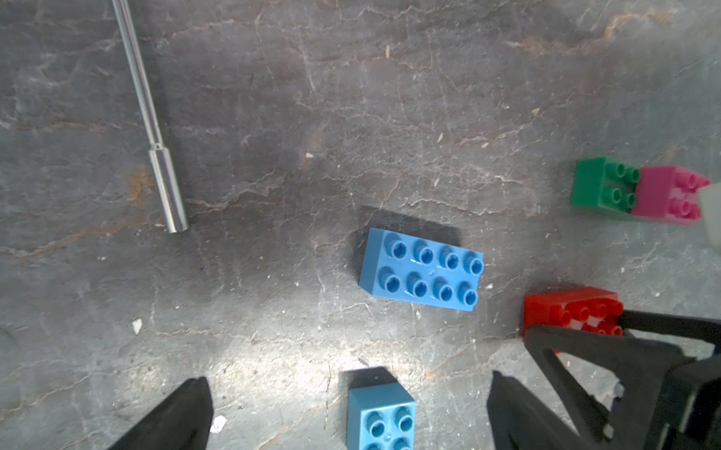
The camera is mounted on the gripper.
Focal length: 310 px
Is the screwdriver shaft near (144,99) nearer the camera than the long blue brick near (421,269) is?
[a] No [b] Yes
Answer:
b
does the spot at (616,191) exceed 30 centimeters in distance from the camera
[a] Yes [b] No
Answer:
b
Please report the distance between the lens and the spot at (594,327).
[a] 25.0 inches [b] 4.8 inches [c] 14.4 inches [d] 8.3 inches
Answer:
d
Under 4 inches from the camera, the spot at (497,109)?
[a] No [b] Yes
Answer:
a
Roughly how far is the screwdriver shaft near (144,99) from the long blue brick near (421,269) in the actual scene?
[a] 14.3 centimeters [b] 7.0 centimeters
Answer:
a
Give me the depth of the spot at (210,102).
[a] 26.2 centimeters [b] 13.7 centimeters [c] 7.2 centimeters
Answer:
b
